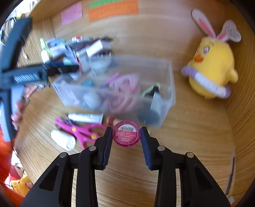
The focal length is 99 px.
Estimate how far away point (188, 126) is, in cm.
16.9
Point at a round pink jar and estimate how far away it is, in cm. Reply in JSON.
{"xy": [126, 133], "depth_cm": 11.1}
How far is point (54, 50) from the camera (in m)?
0.266
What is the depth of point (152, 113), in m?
0.148
